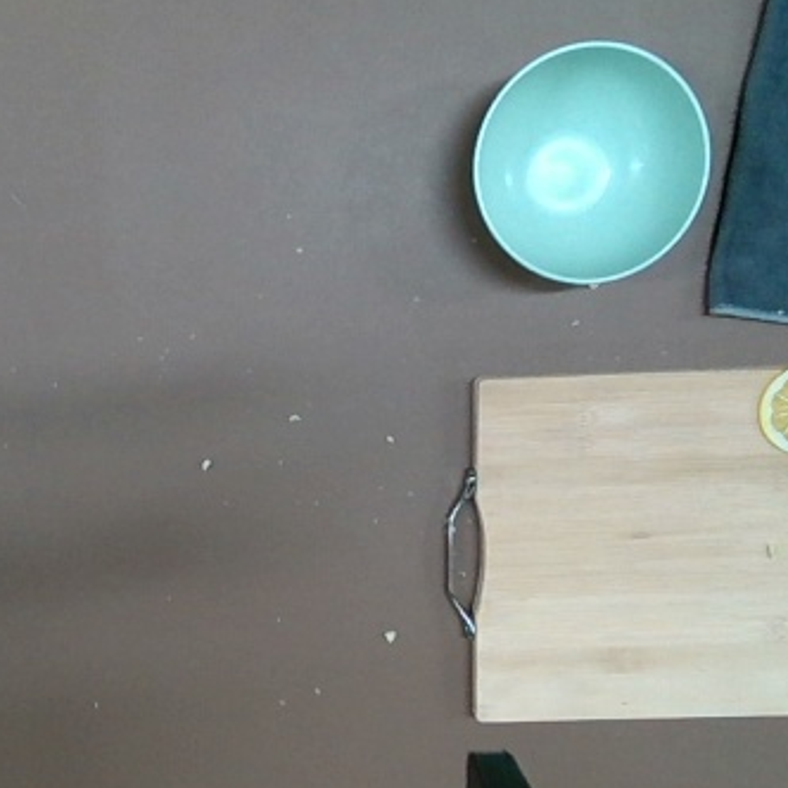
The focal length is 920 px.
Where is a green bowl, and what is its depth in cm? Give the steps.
Position in the image: (594, 153)
Edge pixels: (591, 43), (591, 283)
Size in pixels = 283 − 43 = 240 px
Physical size ≈ 13.5 cm
Depth = focal length × physical size ÷ size in pixels = 920 × 13.5 ÷ 240 = 51.8 cm
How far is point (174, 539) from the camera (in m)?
0.62
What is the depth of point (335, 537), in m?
0.62
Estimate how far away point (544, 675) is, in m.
0.62
